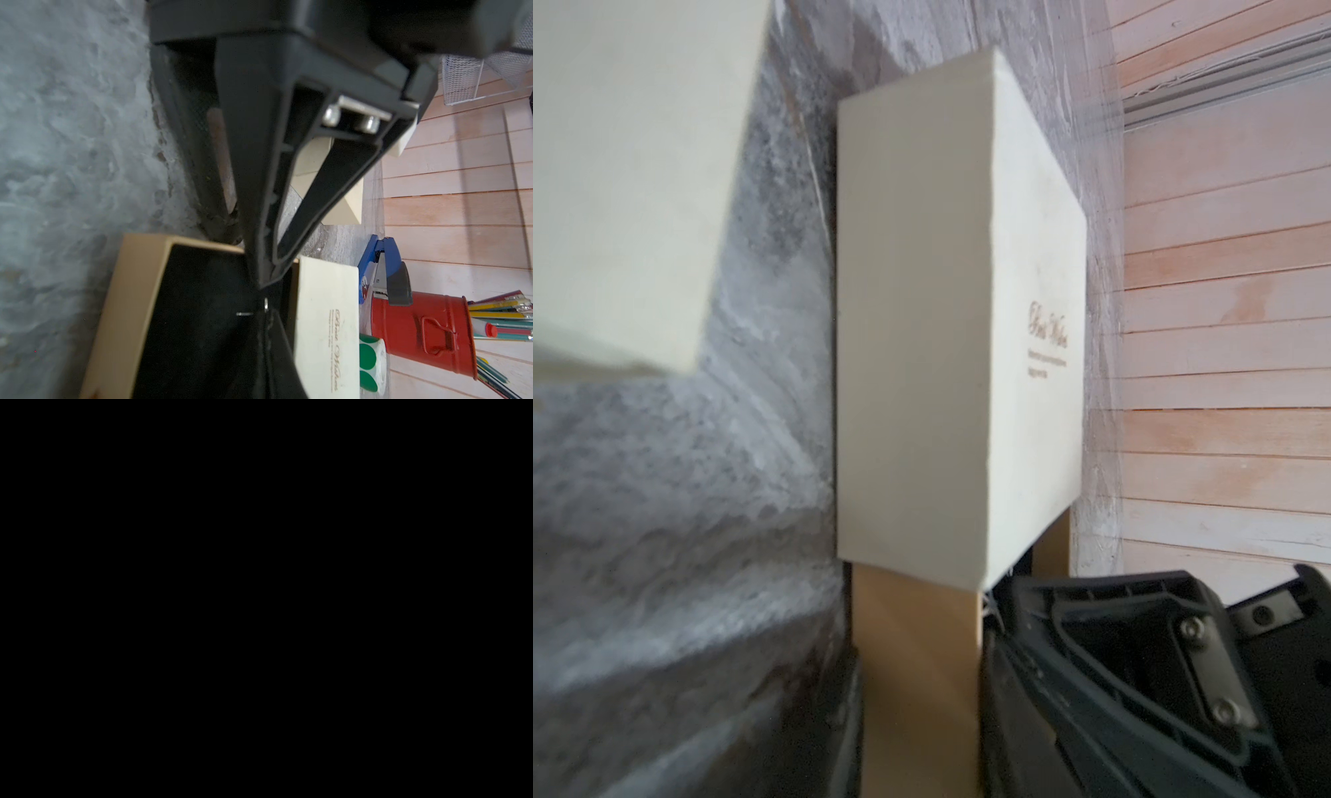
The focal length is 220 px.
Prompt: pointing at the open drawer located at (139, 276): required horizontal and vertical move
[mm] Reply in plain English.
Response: To line the gripper up with the open drawer located at (139, 276), it should move 38 mm left and 39 mm up.

